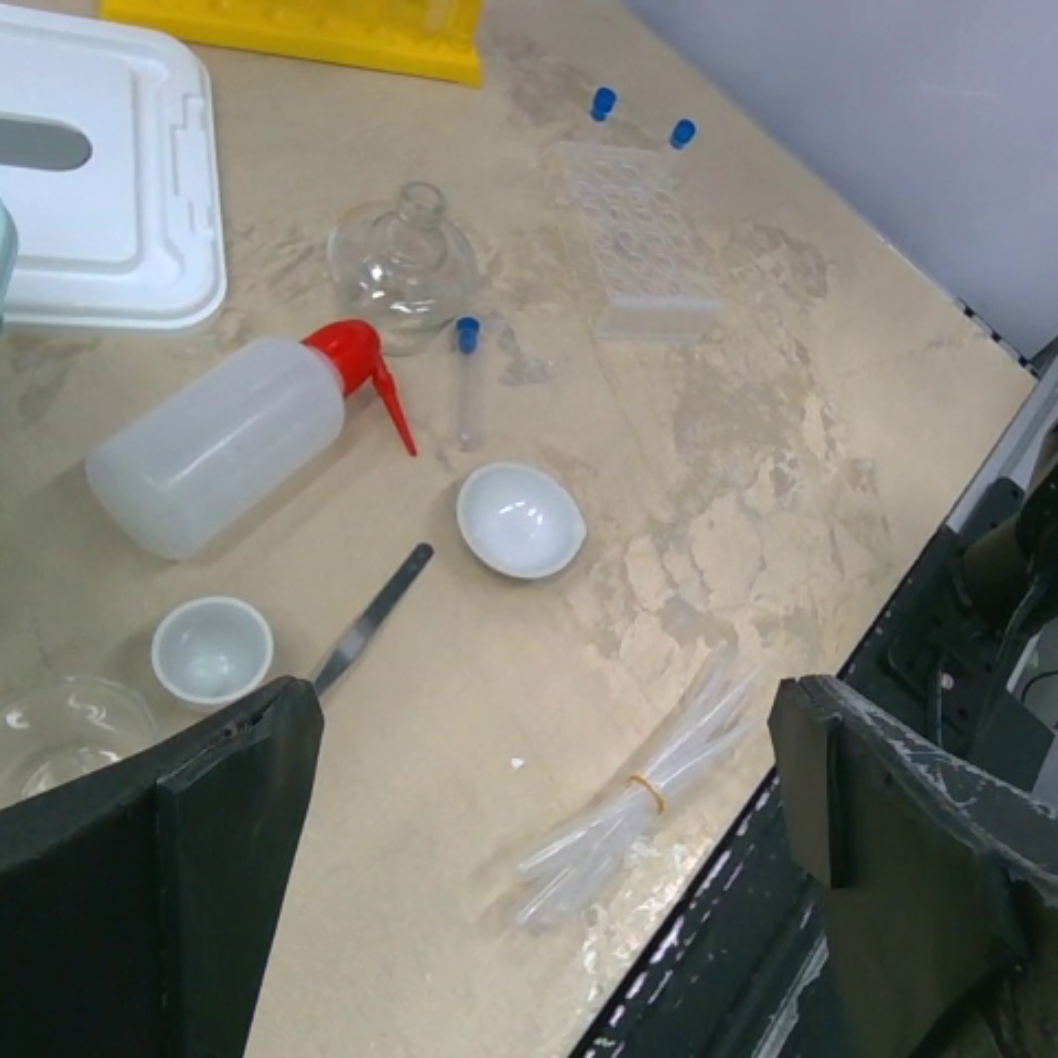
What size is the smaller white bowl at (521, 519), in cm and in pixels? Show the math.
Real size ~ 6.5 cm
Edges: (471, 473), (563, 565)
Size in pixels = sqrt((563 - 471)**2 + (565 - 473)**2) = 130 px
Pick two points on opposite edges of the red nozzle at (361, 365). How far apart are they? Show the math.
Real size ~ 6.4 cm
Edges: (330, 324), (409, 427)
Size in pixels = sqrt((409 - 330)**2 + (427 - 324)**2) = 130 px
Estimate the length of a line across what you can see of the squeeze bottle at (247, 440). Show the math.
Real size ~ 5.9 cm
Edges: (215, 368), (270, 490)
Size in pixels = sqrt((270 - 215)**2 + (490 - 368)**2) = 134 px
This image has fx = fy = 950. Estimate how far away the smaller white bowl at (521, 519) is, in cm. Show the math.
Distance from the camera = focal length * real size / size in pixels = 950 * 6.5 / 130 = 47.5 cm
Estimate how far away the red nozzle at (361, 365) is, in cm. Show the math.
Distance from the camera = focal length * real size / size in pixels = 950 * 6.4 / 130 = 46.8 cm
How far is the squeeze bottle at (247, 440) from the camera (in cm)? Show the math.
Distance from the camera = focal length * real size / size in pixels = 950 * 5.9 / 134 = 41.8 cm
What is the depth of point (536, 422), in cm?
53.2
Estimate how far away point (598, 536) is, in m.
0.511
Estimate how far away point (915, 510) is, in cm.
61.5
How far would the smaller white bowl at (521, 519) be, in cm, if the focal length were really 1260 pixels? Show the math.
Distance from the camera = focal length * real size / size in pixels = 1260 * 6.5 / 130 = 63.0 cm
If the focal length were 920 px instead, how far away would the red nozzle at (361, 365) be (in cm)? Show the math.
Distance from the camera = focal length * real size / size in pixels = 920 * 6.4 / 130 = 45.3 cm
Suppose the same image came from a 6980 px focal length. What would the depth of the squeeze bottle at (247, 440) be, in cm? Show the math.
Distance from the camera = focal length * real size / size in pixels = 6980 * 5.9 / 134 = 307.3 cm
